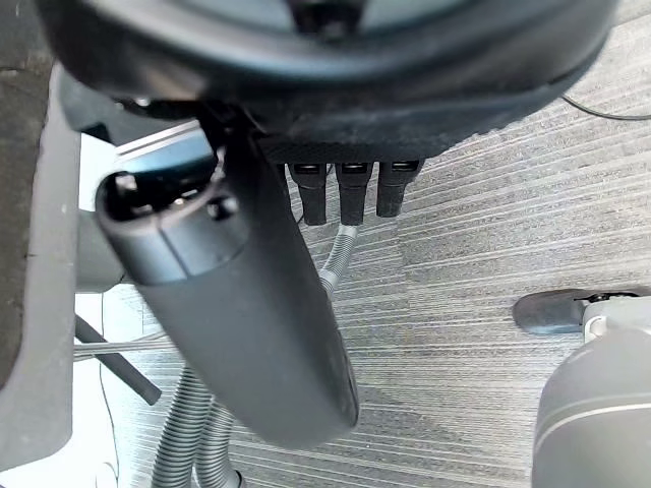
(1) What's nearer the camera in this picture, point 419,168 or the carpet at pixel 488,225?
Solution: I'd say point 419,168.
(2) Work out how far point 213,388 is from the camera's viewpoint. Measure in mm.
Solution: Around 70 mm.
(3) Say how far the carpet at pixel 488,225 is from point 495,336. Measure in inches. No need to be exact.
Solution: 8 in or so.
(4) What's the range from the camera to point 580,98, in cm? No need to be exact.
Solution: Roughly 54 cm.
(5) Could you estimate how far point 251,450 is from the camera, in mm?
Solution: That's 812 mm.
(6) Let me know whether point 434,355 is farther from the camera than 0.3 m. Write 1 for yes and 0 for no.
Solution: 1
